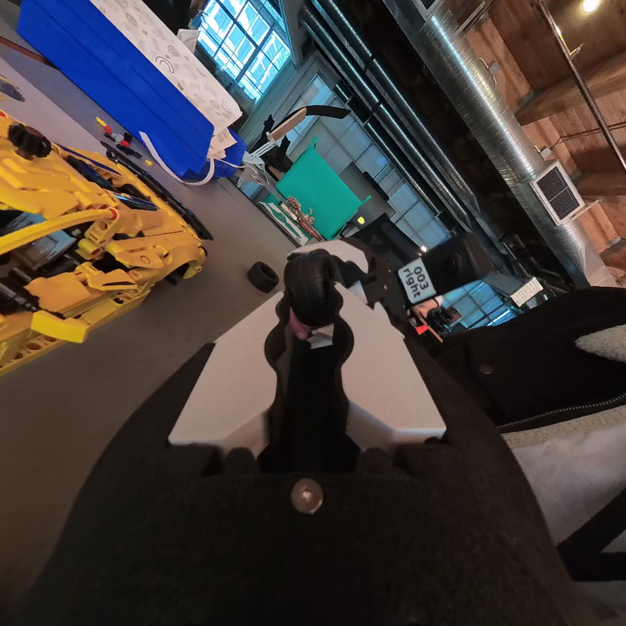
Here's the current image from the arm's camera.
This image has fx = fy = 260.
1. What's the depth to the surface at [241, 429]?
6.5 cm
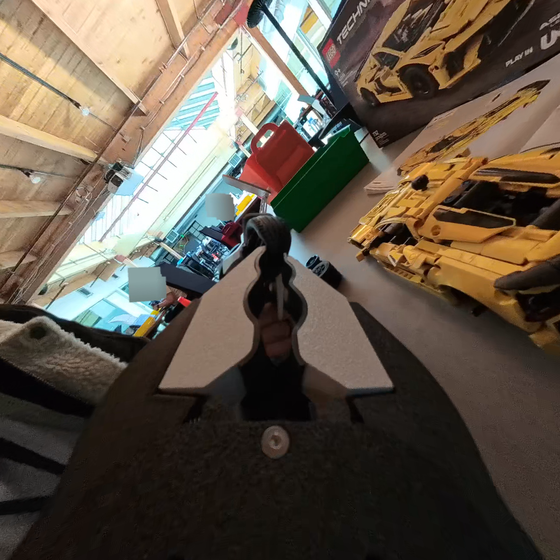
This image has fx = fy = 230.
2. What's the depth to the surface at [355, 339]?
7.8 cm
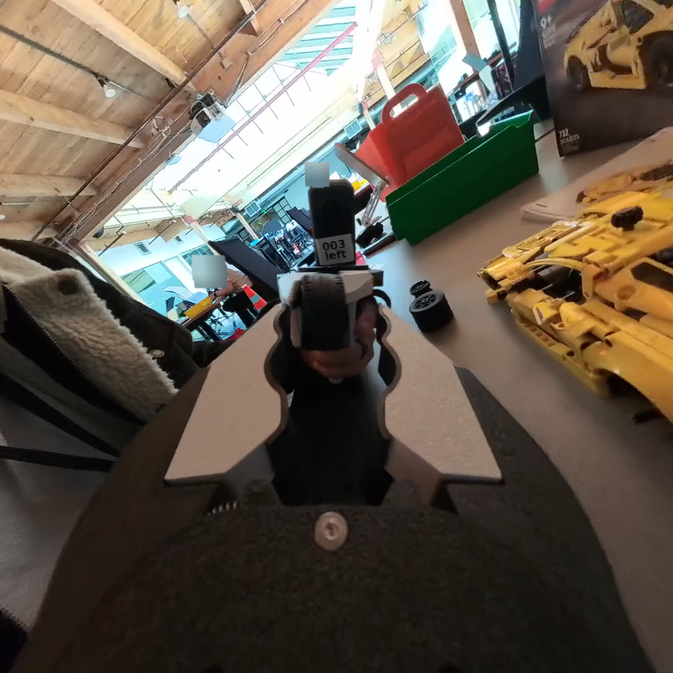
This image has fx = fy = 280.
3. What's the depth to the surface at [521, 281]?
22.7 cm
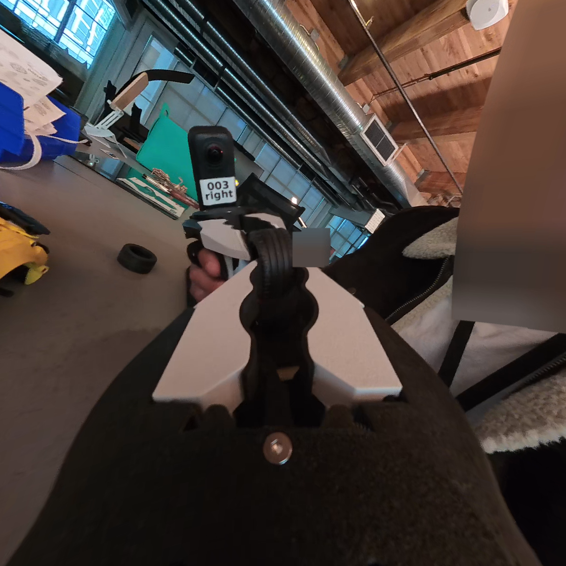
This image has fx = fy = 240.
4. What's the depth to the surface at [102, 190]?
51.6 cm
